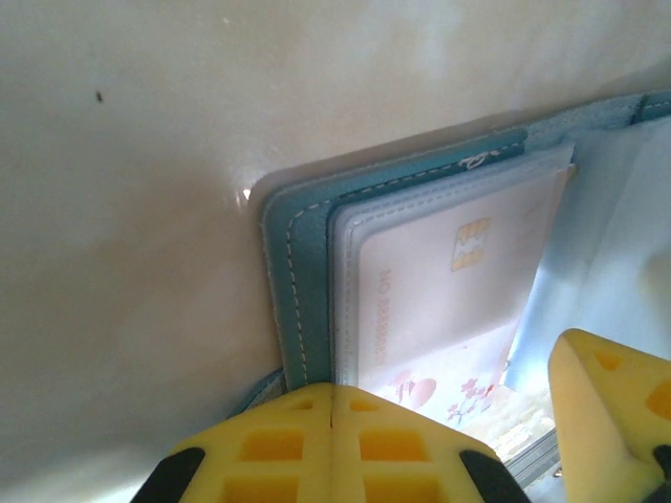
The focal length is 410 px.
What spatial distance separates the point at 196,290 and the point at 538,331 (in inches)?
4.36

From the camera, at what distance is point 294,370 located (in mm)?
86

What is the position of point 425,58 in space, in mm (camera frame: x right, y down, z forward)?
(16, -32, 67)

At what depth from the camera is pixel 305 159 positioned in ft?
0.214

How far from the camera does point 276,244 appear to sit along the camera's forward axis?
0.068 meters

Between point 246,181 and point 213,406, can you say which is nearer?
point 246,181

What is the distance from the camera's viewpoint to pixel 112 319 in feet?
0.203

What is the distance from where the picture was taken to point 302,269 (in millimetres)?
73

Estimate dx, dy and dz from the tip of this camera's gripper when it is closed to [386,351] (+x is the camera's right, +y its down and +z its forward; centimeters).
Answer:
(1.2, -1.3, -0.1)

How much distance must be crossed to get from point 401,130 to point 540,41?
0.115ft

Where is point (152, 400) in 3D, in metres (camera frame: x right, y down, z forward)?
(-0.032, 0.026, 0.074)

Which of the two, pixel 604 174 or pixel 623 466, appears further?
pixel 604 174

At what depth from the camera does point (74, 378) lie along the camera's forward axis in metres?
0.063

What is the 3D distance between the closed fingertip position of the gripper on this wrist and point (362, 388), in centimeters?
0.8

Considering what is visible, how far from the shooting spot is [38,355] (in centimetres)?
5.8

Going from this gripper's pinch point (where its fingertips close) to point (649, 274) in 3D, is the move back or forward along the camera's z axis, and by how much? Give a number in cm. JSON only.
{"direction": "forward", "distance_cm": 1.8}

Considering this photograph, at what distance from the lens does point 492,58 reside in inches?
2.94

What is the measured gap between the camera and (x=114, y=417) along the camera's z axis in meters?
0.071

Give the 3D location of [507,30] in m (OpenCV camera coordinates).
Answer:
(0.032, -0.040, 0.073)

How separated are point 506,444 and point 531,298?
0.128 metres

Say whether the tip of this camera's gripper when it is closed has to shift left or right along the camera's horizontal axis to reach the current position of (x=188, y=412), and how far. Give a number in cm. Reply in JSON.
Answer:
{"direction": "left", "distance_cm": 2.8}

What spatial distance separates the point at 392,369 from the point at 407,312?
1.7 centimetres

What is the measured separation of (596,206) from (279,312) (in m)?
0.085

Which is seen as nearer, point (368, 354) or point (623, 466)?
point (623, 466)
